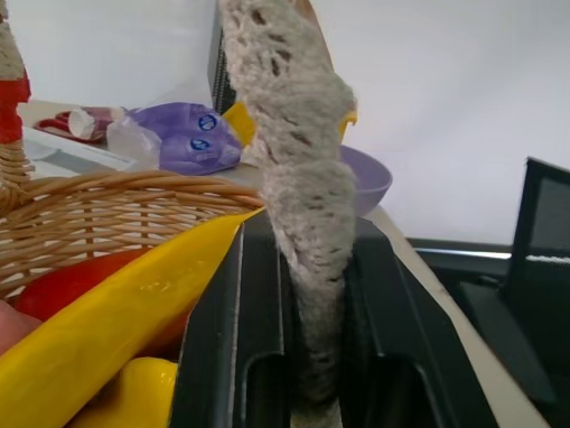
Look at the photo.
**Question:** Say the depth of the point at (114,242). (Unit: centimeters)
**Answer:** 25.1 cm

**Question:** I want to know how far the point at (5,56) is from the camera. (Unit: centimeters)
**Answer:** 17.4 cm

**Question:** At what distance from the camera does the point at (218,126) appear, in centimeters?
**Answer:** 54.3 cm

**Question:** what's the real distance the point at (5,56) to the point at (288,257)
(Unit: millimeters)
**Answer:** 176 mm

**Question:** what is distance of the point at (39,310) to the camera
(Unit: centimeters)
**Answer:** 19.6 cm

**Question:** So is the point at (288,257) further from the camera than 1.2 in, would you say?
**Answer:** yes

